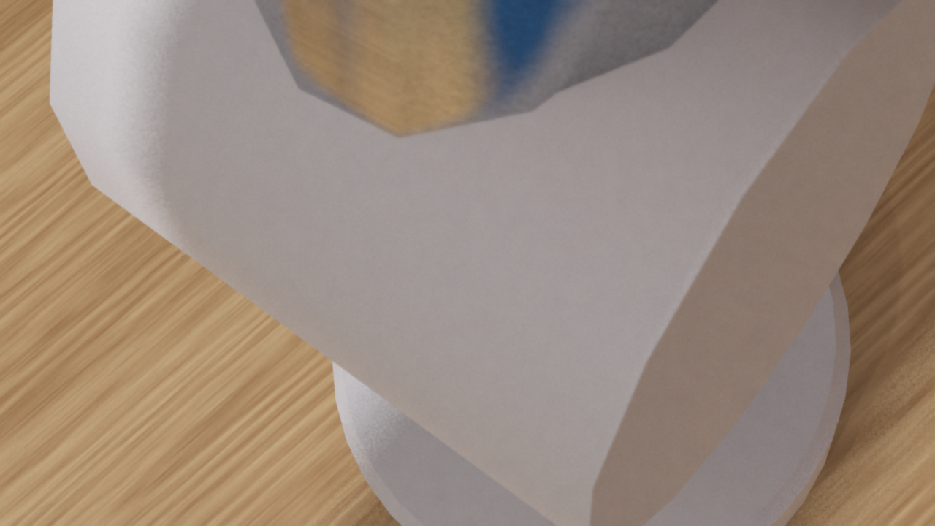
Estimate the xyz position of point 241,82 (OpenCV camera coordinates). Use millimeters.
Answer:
(-34, -27, 188)

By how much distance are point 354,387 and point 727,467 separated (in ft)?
0.338

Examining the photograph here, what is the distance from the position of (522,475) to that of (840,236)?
83 millimetres

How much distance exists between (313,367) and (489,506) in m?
0.089

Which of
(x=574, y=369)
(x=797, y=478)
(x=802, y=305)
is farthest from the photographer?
(x=797, y=478)

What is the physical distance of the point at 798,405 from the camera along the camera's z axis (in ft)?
1.047

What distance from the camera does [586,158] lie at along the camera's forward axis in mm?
164

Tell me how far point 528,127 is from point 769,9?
0.116 ft

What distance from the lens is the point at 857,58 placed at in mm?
166

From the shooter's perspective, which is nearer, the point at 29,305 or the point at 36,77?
the point at 29,305

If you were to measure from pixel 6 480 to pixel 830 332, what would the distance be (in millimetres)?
257

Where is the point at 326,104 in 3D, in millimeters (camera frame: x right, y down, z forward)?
(-20, -23, 181)

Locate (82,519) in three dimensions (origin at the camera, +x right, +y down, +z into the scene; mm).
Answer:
(-119, 79, 385)

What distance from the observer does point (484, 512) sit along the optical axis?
32.5cm

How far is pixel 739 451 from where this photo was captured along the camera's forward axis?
0.318m

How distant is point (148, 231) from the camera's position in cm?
41.9

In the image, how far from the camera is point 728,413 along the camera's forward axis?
23.7 cm

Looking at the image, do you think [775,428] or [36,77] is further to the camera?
[36,77]

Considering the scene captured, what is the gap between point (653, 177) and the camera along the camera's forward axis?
0.524 ft

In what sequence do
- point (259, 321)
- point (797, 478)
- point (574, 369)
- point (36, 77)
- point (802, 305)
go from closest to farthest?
point (574, 369)
point (802, 305)
point (797, 478)
point (259, 321)
point (36, 77)

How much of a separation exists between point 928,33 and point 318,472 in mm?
236

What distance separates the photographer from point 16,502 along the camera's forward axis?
0.391 metres

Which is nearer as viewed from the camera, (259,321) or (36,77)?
(259,321)
